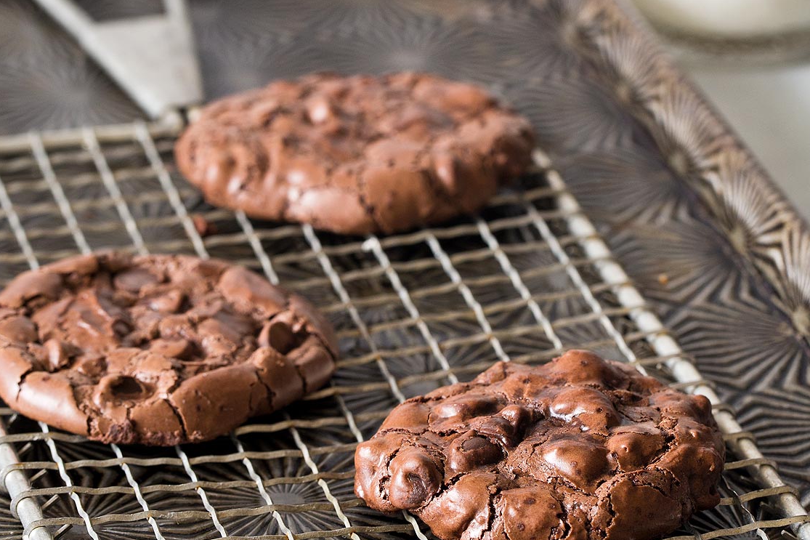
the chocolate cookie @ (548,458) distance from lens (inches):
25
